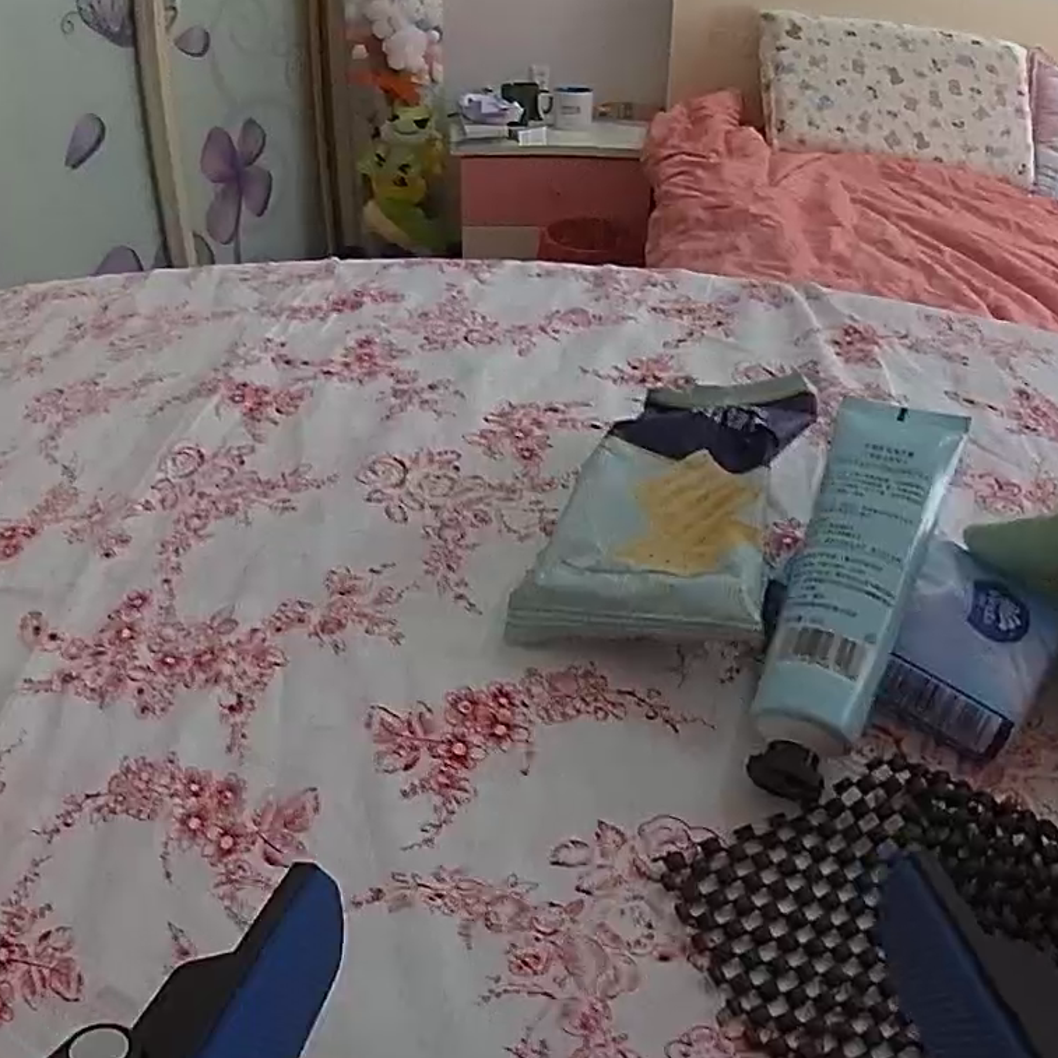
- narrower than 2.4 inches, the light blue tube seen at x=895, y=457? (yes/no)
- Yes.
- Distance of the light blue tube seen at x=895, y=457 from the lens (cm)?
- The depth of the light blue tube seen at x=895, y=457 is 21.7 centimetres.
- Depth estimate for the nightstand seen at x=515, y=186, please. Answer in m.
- The distance from the camera to the nightstand seen at x=515, y=186 is 1.714 metres.
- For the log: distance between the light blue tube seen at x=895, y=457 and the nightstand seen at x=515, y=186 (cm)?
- A straight line from the light blue tube seen at x=895, y=457 to the nightstand seen at x=515, y=186 would be 181.2 centimetres long.
